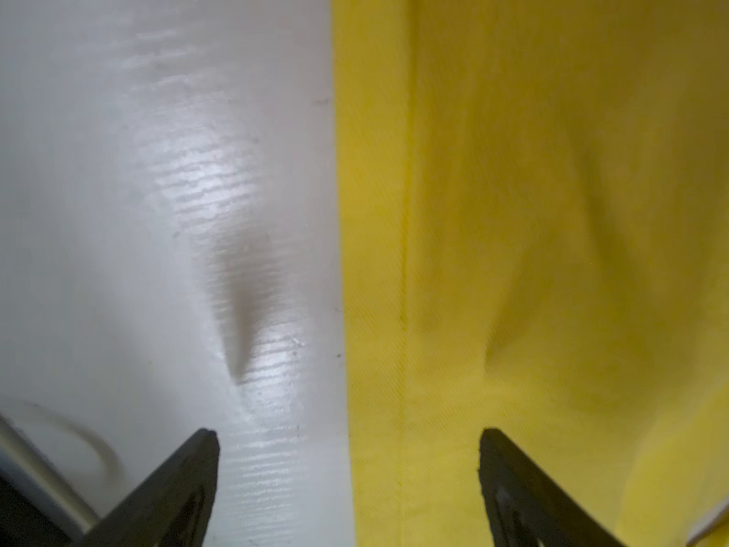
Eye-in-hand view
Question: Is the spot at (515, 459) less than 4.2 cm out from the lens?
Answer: Nope.

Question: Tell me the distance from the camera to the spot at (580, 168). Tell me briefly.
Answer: Its depth is about 8.5 cm.

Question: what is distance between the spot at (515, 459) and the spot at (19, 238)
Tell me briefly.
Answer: About 14.1 cm.

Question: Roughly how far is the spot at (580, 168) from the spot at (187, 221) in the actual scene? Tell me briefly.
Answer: 10.6 cm or so.

